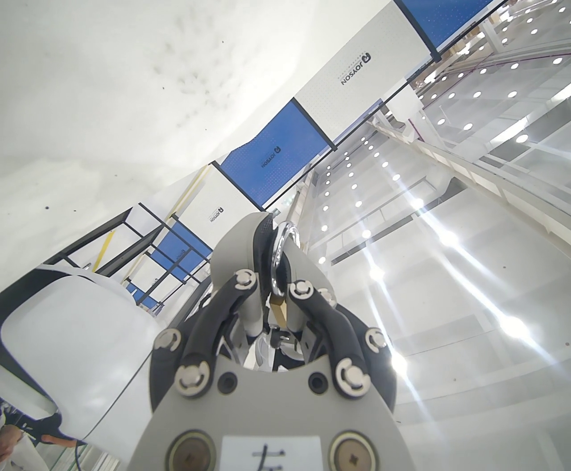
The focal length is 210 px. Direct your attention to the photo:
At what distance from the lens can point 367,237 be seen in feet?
29.93

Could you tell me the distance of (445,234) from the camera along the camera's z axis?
7891mm

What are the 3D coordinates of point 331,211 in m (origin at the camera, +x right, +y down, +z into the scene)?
(2.660, -1.218, 10.604)

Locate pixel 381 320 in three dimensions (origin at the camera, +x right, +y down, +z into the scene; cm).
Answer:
(380.8, 307.4, 769.6)

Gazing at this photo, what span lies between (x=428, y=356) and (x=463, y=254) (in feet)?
12.27

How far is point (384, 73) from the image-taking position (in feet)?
7.74

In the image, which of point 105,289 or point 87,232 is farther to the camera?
point 105,289

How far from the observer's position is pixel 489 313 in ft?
20.48

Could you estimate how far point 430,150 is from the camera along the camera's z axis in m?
8.81

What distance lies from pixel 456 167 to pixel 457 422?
8.75 metres

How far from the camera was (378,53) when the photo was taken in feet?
7.44

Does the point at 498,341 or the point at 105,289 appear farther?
the point at 498,341

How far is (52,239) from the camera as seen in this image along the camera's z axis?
16.1cm

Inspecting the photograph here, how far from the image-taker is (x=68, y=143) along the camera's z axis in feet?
0.31

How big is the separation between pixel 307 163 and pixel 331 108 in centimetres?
77.9

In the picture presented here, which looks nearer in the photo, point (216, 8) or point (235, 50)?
point (216, 8)

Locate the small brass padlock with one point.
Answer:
[279,312]

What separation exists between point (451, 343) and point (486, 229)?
4292 millimetres

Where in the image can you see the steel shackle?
[277,258]
